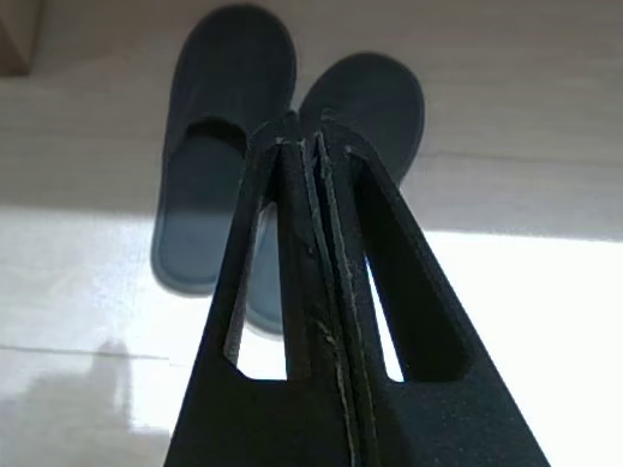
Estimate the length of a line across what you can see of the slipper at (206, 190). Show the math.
Actual size ≈ 26.7 cm
Endpoints: (181, 292), (253, 6)
Size in the image = √((253 - 181)² + (292 - 6)²) = 295 px
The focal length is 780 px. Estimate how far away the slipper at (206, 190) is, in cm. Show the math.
Depth = focal length · actual size / size in the image = 780 · 26.7 / 295 = 70.6 cm
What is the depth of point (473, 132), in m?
0.710
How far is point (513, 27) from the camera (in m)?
0.743
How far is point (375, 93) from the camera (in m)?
0.680
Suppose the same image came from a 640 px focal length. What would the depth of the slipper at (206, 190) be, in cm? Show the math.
Depth = focal length · actual size / size in the image = 640 · 26.7 / 295 = 57.9 cm
